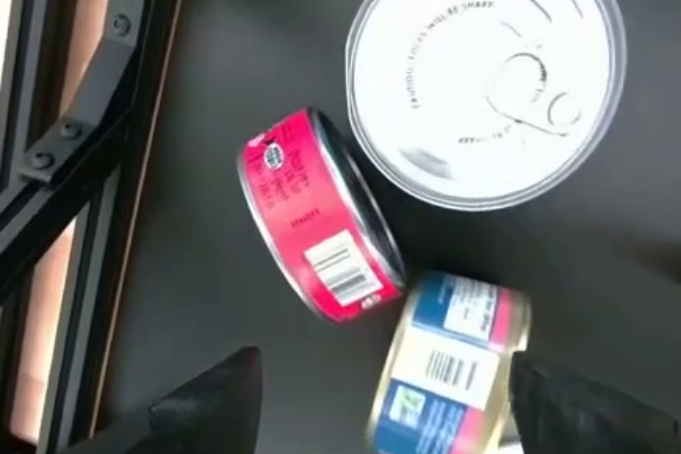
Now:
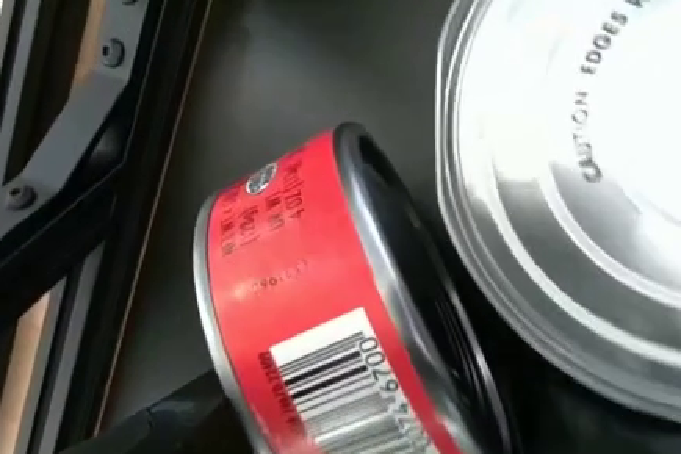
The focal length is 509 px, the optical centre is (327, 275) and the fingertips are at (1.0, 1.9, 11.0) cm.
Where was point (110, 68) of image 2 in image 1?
[120, 36]
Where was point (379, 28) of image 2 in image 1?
[302, 8]
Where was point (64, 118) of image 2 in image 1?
[89, 73]
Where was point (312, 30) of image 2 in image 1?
[257, 6]
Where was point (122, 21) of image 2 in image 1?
[127, 1]
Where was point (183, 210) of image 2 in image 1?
[174, 137]
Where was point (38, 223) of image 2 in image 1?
[85, 148]
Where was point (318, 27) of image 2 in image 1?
[261, 4]
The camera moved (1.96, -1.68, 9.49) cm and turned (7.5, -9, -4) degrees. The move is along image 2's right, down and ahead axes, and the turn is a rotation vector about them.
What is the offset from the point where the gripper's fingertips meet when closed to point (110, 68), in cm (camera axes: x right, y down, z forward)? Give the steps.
Same point in image 1: (120, 36)
Lens distortion: small
Without the rotation = (120, 36) rotated by (-7.5, 9, 4) degrees = (229, 112)
Disparity in x = 229 - 110 = 119 px
Pixels from centre = 229 - 327 = -98 px
Depth = (focal length × move right - pixels from centre × move ahead) / disparity = (509 × 1.96 - (-98) × 9.49) / 119 = (997.64 - (-930.02)) / 119 = 1927.66 / 119 = 16.2 cm
Right of the camera = (x - centre x) × depth / focal length = (110 - 327) × 16.2 / 509 = -6.9 cm
Down from the camera = (y - centre y) × depth / focal length = (68 - 275) × 16.2 / 509 = -6.6 cm
Offset = (right, down, depth) - fingertips = (-6.9, -6.6, 16.2) - (1.0, 1.9, 11.0) = (-7.9, -8.5, 5.2) cm
Between the fingers? no
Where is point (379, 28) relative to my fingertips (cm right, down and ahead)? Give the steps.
Same point in image 1: (302, 8)
Lens distortion: small
Without the rotation = (302, 8) rotated by (-7.5, 9, 4) degrees = (397, 88)
Disparity in y = 88 - 28 = 60 px
Pixels from centre = 88 - 275 = -187 px
Depth = (focal length × move down - pixels from centre × move ahead) / disparity = (509 × (-1.68) - (-187) × 9.49) / 60 = (-855.12 - (-1774.63)) / 60 = 919.51 / 60 = 15.3 cm
Right of the camera = (x - centre x) × depth / focal length = (379 - 327) × 15.3 / 509 = 1.6 cm
Down from the camera = (y - centre y) × depth / focal length = (28 - 275) × 15.3 / 509 = -7.4 cm
Offset = (right, down, depth) - fingertips = (1.6, -7.4, 15.3) - (1.0, 1.9, 11.0) = (0.6, -9.3, 4.3) cm
Between the fingers? no
